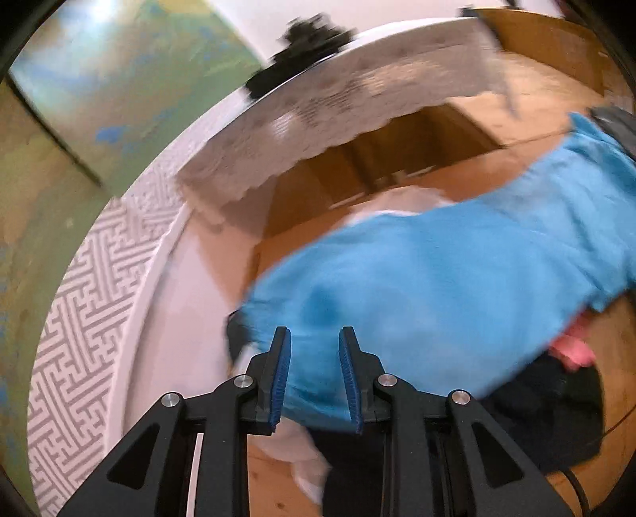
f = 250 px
sensor-to-wooden table at (489, 175) distance = 356 millimetres
depth reading for the white cloth at (301, 457) = 220 millimetres
distance camera to the spot at (291, 124) = 357 millimetres
foreground pick, the spot at (400, 196) vs the spot at (216, 378) = the spot at (400, 196)
depth of the spot at (286, 204) = 827 millimetres
